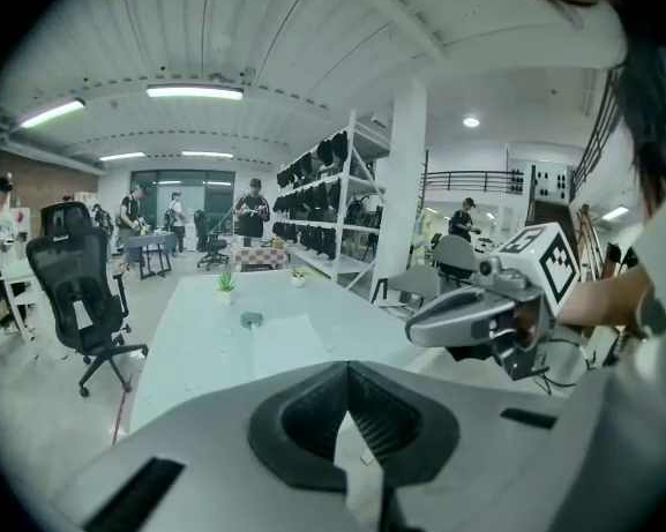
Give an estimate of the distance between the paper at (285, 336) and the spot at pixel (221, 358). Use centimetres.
15.0 centimetres
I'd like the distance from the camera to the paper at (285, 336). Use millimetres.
388 millimetres
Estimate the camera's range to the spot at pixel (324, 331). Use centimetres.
42.3 centimetres
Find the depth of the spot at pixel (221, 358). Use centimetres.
29.1 centimetres
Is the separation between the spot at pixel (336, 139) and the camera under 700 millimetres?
no
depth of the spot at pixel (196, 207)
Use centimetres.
455.4 centimetres
